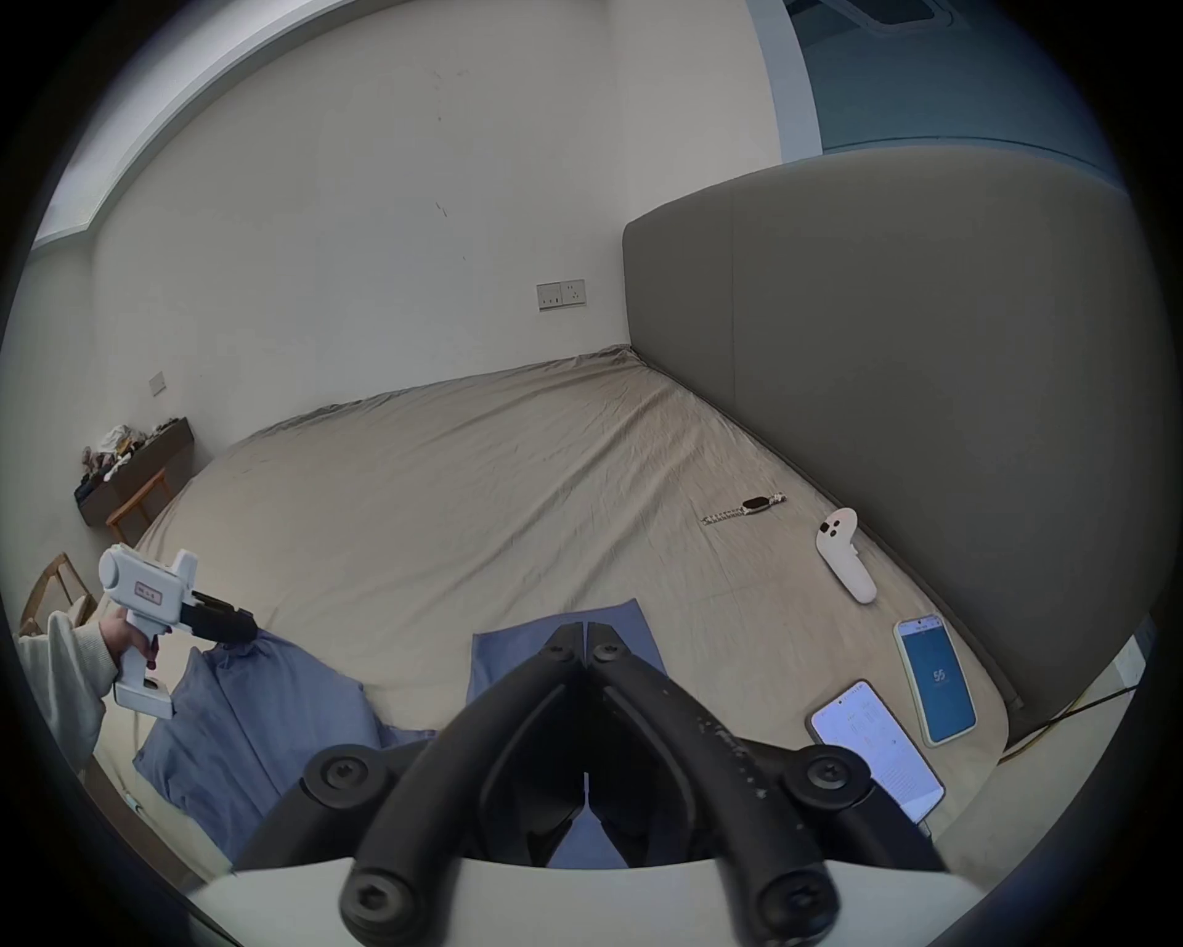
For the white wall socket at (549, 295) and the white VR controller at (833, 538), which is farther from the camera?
the white wall socket
